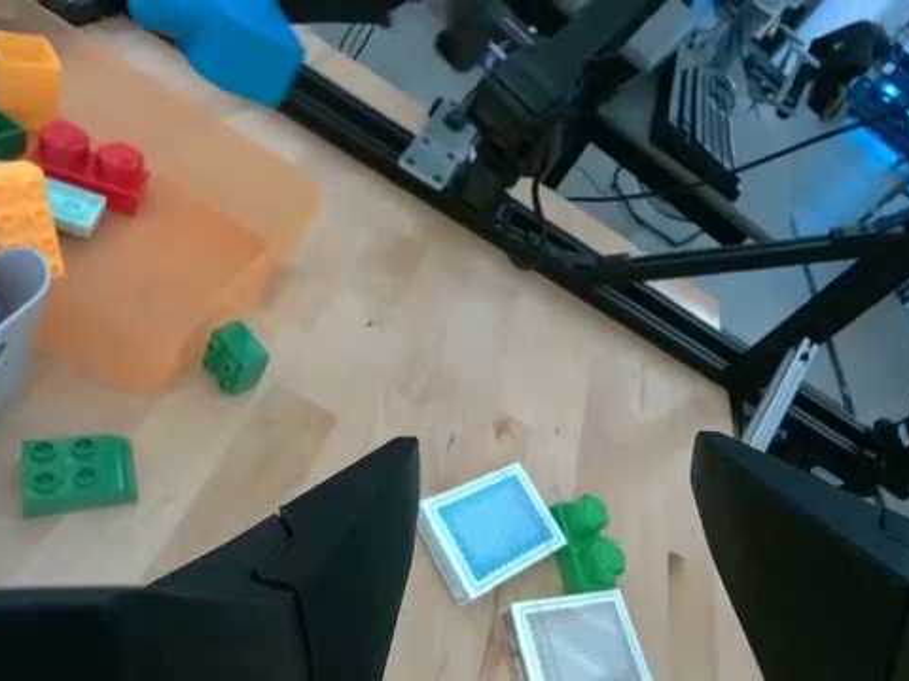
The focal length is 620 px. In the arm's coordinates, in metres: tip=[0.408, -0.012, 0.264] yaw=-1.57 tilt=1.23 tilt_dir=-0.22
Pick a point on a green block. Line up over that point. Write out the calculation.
Green block: pixel (78, 470)
Spot straight below the gripper: below the picture
Gap right in the picture ≈ -0.103 m
Gap up in the picture ≈ 0.105 m
Picture right, in the arm's axes = (cos(yaw), sin(yaw)) = (cos(-1.57), sin(-1.57)) = (0.001, -1.000)
Picture up, in the arm's axes = (-sin(yaw), cos(yaw)) = (1.000, 0.001)
Move = gap right * picture right + gap up * picture up = -0.103 * (0.001, -1.000) + 0.105 * (1.000, 0.001) = (0.105, 0.103) m
New position = tip + move = (0.408, -0.012) + (0.105, 0.103) = (0.513, 0.091) m
Distance to move = sqrt(0.105^2 + 0.103^2) = 0.147 m
Lined up already (within 0.02 m)? 0.147 >= 0.02, so no
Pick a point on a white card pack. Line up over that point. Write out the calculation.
White card pack: pixel (489, 530)
Spot straight below the gripper: below the picture
Gap right in the picture ≈ 0.124 m
Gap up in the picture ≈ 0.140 m
Picture right, in the arm's axes = (cos(yaw), sin(yaw)) = (cos(-1.57), sin(-1.57)) = (0.001, -1.000)
Picture up, in the arm's axes = (-sin(yaw), cos(yaw)) = (1.000, 0.001)
Move = gap right * picture right + gap up * picture up = 0.124 * (0.001, -1.000) + 0.140 * (1.000, 0.001) = (0.140, -0.124) m
New position = tip + move = (0.408, -0.012) + (0.140, -0.124) = (0.548, -0.136) m
Distance to move = sqrt(0.140^2 + (-0.124)^2) = 0.187 m
Lined up already (within 0.02 m)? 0.187 >= 0.02, so no
